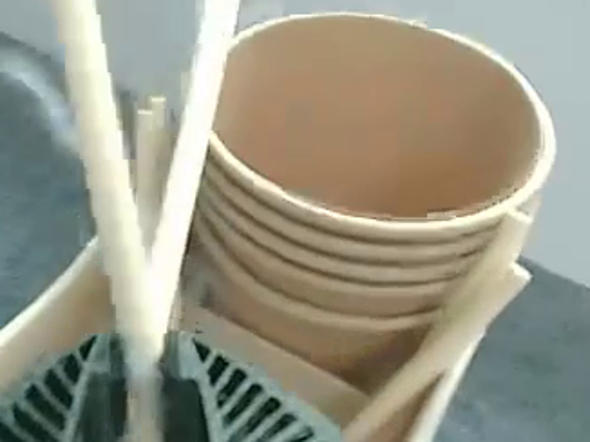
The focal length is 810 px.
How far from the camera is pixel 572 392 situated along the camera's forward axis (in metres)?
0.367

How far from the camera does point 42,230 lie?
38.0cm

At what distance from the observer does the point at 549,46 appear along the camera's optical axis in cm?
38.9

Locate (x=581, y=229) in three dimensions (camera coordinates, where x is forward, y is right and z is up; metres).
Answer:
(0.430, 0.143, -0.004)

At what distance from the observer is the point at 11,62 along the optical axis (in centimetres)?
47.9

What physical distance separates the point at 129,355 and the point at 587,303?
0.330 m

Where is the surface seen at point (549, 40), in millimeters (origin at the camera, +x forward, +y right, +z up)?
(387, 116, 83)

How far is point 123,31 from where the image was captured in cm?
50.5

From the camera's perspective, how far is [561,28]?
382 millimetres

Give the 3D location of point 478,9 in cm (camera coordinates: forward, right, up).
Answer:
(39.5, 8.6, 10.0)

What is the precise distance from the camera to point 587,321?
401mm

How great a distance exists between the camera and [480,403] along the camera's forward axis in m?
0.352

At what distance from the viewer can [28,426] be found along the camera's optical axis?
99mm
